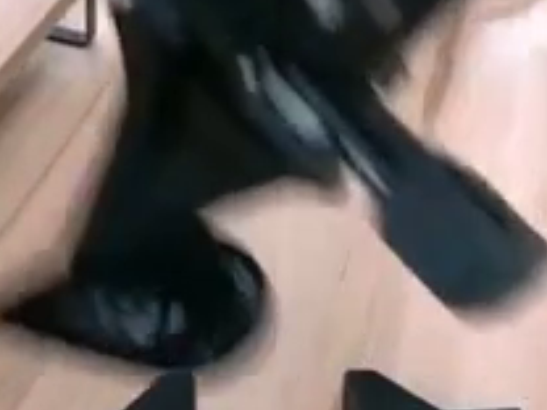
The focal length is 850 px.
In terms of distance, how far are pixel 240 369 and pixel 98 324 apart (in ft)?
0.31

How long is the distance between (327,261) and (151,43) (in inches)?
7.29

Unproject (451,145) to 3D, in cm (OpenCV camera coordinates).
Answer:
(9.0, -3.0, 45.4)

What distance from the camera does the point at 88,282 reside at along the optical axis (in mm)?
253

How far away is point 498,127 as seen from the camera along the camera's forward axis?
0.47m

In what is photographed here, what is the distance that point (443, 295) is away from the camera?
185 millimetres

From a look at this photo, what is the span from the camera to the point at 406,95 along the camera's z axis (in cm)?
47.9

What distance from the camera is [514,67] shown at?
0.51m

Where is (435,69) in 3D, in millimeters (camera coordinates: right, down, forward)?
(90, -76, 500)

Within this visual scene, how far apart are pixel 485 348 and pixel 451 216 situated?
19.0 centimetres

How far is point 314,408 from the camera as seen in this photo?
329mm

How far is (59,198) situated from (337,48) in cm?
22.6

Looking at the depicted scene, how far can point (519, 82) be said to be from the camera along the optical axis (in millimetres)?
500

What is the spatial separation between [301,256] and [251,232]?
2.6 cm

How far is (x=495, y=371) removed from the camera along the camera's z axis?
35.4 cm

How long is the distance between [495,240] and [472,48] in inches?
14.01

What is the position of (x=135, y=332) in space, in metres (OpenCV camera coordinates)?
(-0.043, 0.040, 0.259)

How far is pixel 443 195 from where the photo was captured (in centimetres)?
18.8
